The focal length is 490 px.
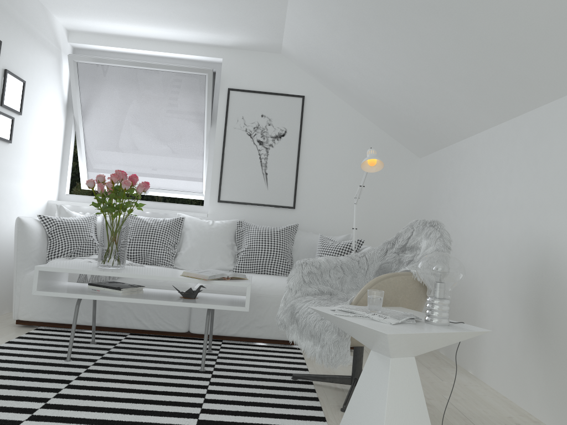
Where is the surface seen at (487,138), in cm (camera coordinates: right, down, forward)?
(137, -50, 329)

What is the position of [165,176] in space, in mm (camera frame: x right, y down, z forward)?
(-1195, -363, 4987)

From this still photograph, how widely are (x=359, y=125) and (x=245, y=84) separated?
1.14 m

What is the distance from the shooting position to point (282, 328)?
8.69 feet

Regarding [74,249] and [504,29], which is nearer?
[504,29]

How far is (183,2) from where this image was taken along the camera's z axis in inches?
147

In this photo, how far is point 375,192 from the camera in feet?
15.2

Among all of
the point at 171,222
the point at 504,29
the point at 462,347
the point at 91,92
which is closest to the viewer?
the point at 504,29

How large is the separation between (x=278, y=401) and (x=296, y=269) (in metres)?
0.75

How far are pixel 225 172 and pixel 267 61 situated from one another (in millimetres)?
1125

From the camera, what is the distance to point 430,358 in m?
3.55

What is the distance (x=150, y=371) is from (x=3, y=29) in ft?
8.48

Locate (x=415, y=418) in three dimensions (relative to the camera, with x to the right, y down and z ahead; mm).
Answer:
(505, 787, 1878)

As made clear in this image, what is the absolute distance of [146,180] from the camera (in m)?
5.01

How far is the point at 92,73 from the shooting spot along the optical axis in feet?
14.8

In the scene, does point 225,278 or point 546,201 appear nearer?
point 546,201

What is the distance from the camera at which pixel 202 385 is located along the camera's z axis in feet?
8.23

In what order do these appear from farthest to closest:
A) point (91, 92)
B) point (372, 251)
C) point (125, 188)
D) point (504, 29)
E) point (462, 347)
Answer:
point (91, 92)
point (462, 347)
point (372, 251)
point (125, 188)
point (504, 29)

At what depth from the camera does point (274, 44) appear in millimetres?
4416

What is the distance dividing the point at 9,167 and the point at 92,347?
1585mm

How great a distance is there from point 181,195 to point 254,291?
6.29ft

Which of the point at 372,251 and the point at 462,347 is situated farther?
the point at 462,347

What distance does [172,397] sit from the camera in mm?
2314
